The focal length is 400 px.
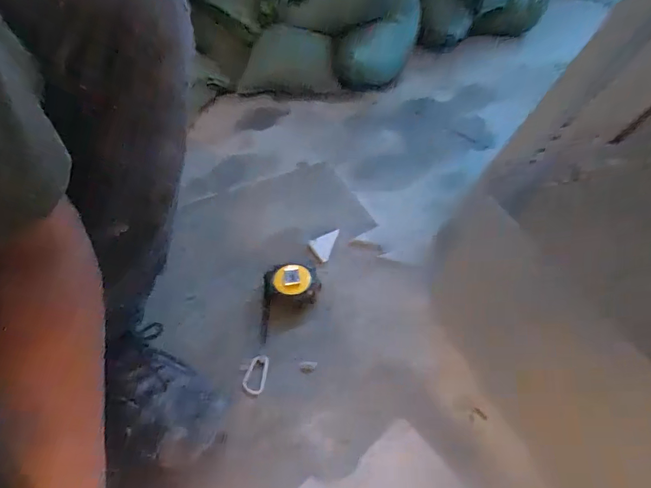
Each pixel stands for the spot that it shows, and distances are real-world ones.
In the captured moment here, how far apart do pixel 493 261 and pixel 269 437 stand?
14.58 inches

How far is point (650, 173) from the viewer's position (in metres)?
0.353

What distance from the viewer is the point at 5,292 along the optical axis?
273 millimetres

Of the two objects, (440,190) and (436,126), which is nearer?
(440,190)

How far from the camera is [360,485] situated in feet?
1.480

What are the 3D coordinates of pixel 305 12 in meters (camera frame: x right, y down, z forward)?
(-0.055, -0.628, 1.092)

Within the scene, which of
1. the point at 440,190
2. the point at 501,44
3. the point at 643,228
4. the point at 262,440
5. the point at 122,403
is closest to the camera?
the point at 643,228

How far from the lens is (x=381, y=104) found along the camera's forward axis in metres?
1.058

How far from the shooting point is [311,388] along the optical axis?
545mm

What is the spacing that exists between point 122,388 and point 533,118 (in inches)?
21.56

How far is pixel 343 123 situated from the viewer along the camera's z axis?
100.7 centimetres

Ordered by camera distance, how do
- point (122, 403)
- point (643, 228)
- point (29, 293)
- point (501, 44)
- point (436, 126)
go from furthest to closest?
point (501, 44), point (436, 126), point (122, 403), point (643, 228), point (29, 293)

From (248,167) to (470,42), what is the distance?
2.767 feet

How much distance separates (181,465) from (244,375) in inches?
5.35

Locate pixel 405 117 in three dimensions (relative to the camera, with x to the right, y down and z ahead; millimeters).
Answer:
(202, -321, 1021)

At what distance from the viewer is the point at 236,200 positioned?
0.799 meters

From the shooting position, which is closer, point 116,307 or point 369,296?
point 116,307

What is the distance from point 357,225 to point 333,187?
132mm

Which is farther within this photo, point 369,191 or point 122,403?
point 369,191

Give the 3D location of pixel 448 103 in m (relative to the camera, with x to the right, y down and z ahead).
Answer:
(0.321, -0.367, 1.056)

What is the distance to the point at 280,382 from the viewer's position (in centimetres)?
54.8

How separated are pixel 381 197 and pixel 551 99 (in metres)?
0.391

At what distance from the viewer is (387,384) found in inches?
21.65
